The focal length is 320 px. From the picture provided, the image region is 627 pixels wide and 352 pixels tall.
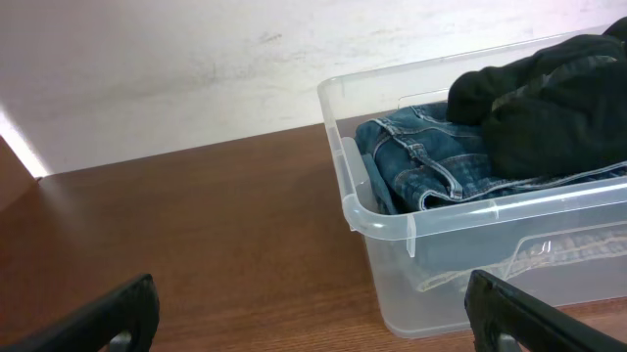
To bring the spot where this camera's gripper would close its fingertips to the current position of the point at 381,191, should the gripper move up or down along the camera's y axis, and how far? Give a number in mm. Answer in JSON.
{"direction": "up", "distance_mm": 22}

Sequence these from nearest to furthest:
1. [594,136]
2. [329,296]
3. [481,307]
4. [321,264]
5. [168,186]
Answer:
[481,307], [594,136], [329,296], [321,264], [168,186]

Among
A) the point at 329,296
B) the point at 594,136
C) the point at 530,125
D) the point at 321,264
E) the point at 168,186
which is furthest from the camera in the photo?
the point at 168,186

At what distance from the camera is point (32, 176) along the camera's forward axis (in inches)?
25.13

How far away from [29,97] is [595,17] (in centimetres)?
101.7

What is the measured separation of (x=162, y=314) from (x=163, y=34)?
44.9 centimetres

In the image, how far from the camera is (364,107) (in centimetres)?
40.0

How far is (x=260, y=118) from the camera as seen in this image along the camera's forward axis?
618mm

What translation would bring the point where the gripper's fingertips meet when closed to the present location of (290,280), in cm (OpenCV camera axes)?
(-2.2, 6.9, 22.0)

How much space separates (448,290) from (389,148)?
129 millimetres

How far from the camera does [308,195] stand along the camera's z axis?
1.413 ft

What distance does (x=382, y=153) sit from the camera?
0.947 ft

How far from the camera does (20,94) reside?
22.47 inches

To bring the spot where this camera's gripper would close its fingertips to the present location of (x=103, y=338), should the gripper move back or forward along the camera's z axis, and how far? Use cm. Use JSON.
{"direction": "back", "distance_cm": 2.4}

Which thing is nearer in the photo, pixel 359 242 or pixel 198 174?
pixel 359 242

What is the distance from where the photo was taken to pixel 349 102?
395 millimetres

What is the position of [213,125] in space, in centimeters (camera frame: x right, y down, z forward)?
(-19.6, -10.0, 62.1)

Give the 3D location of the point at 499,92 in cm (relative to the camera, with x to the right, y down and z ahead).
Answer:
(16.7, -7.6, 28.5)

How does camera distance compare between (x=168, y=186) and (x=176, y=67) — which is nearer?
(x=168, y=186)

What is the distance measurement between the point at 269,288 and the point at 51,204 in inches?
18.61

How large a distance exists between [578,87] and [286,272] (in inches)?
11.39

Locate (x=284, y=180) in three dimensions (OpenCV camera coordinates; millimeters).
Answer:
(-43, 5, 473)

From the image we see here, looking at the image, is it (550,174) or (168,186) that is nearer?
(550,174)

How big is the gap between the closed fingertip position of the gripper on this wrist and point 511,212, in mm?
116

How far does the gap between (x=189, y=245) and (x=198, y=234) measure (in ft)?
0.069

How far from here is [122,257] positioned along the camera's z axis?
391mm

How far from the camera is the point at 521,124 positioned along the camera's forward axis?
23.9 centimetres
